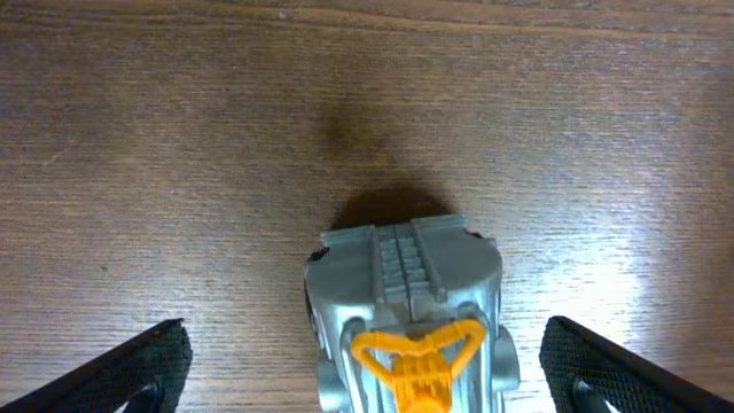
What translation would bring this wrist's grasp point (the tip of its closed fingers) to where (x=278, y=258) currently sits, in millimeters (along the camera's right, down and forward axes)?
(-35, -13, 54)

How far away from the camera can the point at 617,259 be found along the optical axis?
0.15m

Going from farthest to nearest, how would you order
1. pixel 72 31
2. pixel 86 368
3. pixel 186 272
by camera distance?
pixel 186 272 > pixel 72 31 > pixel 86 368

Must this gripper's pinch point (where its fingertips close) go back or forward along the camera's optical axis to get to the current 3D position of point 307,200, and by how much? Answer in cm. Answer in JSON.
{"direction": "forward", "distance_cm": 4.7}

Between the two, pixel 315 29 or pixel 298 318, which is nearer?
pixel 315 29

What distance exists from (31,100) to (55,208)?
40 mm

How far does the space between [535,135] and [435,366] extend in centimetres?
9.7

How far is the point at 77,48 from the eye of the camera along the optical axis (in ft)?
0.41

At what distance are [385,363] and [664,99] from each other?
0.443 feet

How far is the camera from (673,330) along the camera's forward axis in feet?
0.53

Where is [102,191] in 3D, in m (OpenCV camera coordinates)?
(-0.101, -0.006, 0.141)

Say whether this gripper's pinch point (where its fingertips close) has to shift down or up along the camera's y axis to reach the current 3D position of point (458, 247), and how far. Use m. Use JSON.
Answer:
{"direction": "up", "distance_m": 0.023}

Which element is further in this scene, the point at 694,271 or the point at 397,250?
the point at 694,271

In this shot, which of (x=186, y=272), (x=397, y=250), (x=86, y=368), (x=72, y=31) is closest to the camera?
(x=86, y=368)

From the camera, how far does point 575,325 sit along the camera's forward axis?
3.32 inches

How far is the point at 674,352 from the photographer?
16.5 centimetres

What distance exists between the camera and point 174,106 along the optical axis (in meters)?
0.13

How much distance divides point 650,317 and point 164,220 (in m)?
0.21

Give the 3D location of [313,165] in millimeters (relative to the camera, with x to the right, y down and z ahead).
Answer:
(-20, -15, 138)

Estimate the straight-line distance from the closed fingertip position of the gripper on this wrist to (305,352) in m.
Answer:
0.08

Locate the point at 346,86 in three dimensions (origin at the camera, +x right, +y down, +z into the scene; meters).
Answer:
(-0.007, -0.042, 0.129)

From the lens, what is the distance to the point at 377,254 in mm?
96

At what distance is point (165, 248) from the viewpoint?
14.8 cm

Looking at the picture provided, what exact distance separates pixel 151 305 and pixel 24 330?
59 mm

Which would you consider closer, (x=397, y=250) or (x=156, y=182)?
(x=397, y=250)

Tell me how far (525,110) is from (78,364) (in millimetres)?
216

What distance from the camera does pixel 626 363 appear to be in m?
0.07
